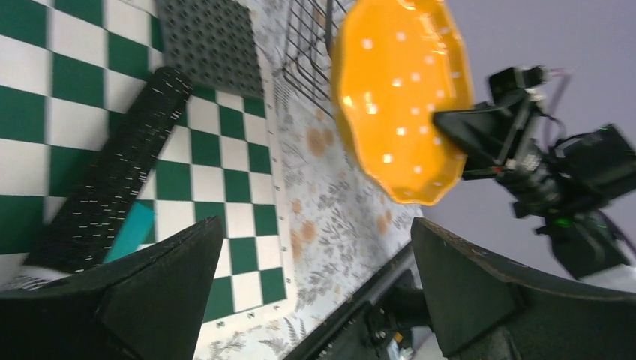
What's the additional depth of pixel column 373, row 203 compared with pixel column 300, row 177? Roughly 15.6 centimeters.
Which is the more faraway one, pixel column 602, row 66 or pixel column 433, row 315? Pixel column 602, row 66.
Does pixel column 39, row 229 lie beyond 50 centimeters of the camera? No.
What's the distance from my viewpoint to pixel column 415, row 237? Roughly 14.2 centimeters.
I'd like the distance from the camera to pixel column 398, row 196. Roughly 26.6 centimeters.
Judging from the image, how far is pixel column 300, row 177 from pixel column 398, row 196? Roughly 20.5 centimeters.
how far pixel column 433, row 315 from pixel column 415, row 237 Roughly 3.4 centimeters.
